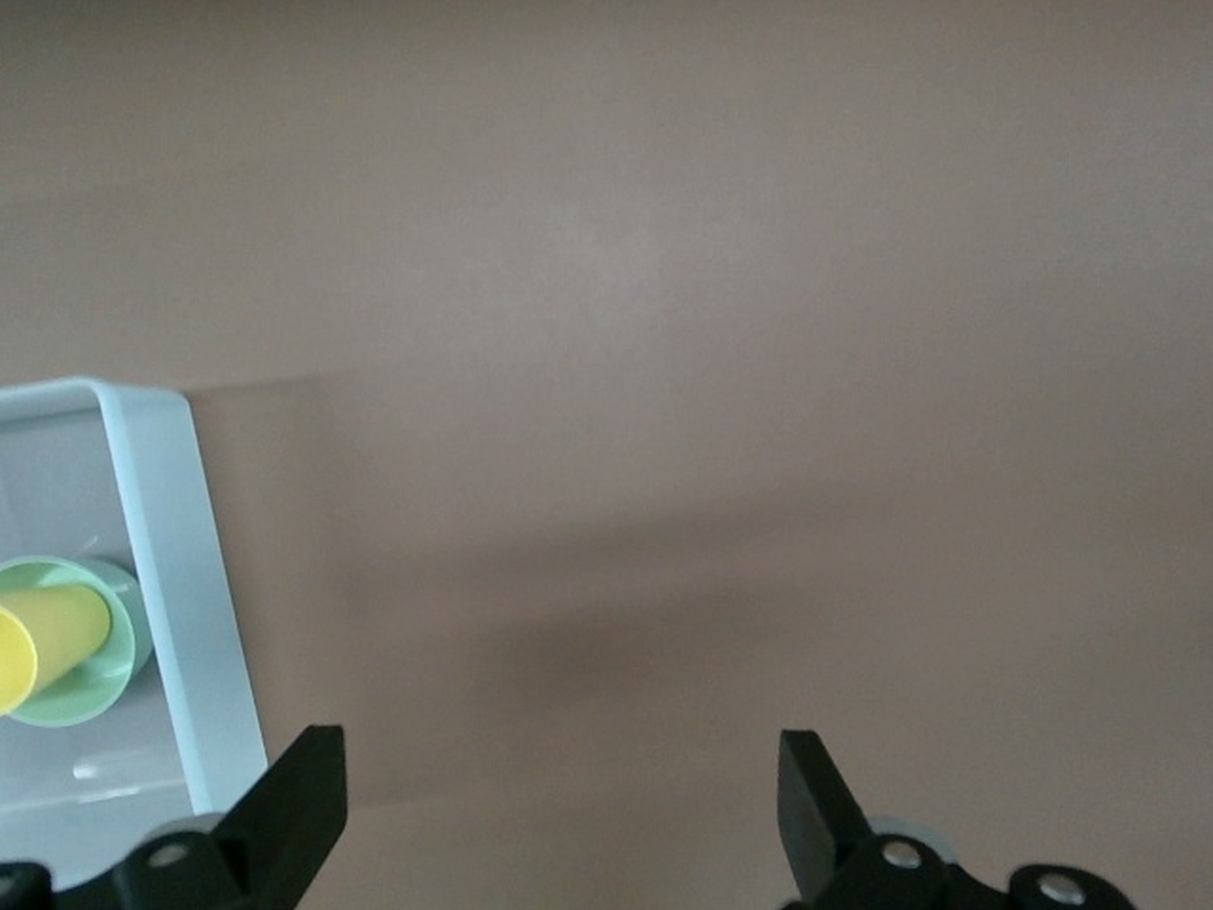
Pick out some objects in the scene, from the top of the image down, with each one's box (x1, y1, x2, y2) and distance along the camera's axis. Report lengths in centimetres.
light blue plastic bin: [0, 379, 267, 889], 54.2 cm
light green cup: [0, 557, 152, 728], 52.2 cm
yellow cup: [0, 586, 110, 717], 46.6 cm

